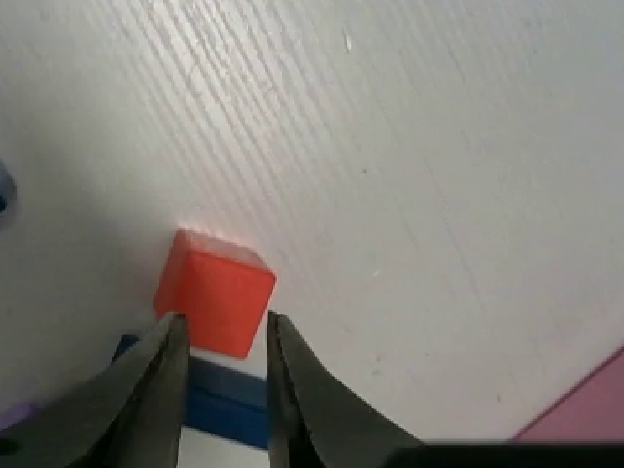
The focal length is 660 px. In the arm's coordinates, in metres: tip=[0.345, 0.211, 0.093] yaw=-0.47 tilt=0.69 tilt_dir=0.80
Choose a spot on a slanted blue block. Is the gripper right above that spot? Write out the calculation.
Slanted blue block: pixel (225, 398)
Spot straight below the gripper: (193, 273)
Error right in the picture: about 0.011 m
Error up in the picture: about -0.043 m
Picture right, in the arm's axes = (cos(yaw), sin(yaw)) = (cos(-0.47), sin(-0.47)) = (0.892, -0.453)
Picture up, in the arm's axes = (-sin(yaw), cos(yaw)) = (0.453, 0.892)
Move = error right * picture right + error up * picture up = 0.011 * (0.892, -0.453) + (-0.043) * (0.453, 0.892) = (-0.010, -0.043) m
Target = tip + move = (0.345, 0.211) + (-0.010, -0.043) = (0.335, 0.168) m
Distance to move = sqrt((-0.010)^2 + (-0.043)^2) = 0.044 m
Lined up (within 0.02 m)? 0.044 >= 0.02, so no
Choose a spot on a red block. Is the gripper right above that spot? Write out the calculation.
Red block: pixel (217, 280)
Spot straight below the gripper: (193, 273)
Error right in the picture: about 0.007 m
Error up in the picture: about -0.003 m
Picture right, in the arm's axes = (cos(yaw), sin(yaw)) = (cos(-0.47), sin(-0.47)) = (0.892, -0.453)
Picture up, in the arm's axes = (-sin(yaw), cos(yaw)) = (0.453, 0.892)
Move = error right * picture right + error up * picture up = 0.007 * (0.892, -0.453) + (-0.003) * (0.453, 0.892) = (0.005, -0.006) m
Target = tip + move = (0.345, 0.211) + (0.005, -0.006) = (0.350, 0.205) m
Distance to move = sqrt(0.005^2 + (-0.006)^2) = 0.008 m
Lined up (within 0.02 m)? 0.008 < 0.02, so yes
